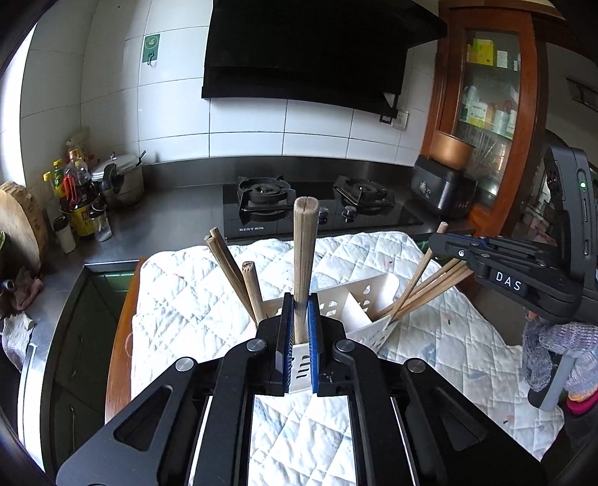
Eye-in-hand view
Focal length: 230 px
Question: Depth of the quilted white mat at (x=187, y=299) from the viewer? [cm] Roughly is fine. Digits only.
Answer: 39

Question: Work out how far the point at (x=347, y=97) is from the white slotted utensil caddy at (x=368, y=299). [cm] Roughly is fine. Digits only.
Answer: 90

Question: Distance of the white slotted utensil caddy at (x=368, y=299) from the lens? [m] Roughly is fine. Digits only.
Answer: 0.31

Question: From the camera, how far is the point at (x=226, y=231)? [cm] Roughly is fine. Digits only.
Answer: 63

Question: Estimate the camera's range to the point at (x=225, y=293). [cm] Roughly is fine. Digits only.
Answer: 42

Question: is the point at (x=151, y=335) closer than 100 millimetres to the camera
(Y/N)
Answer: N

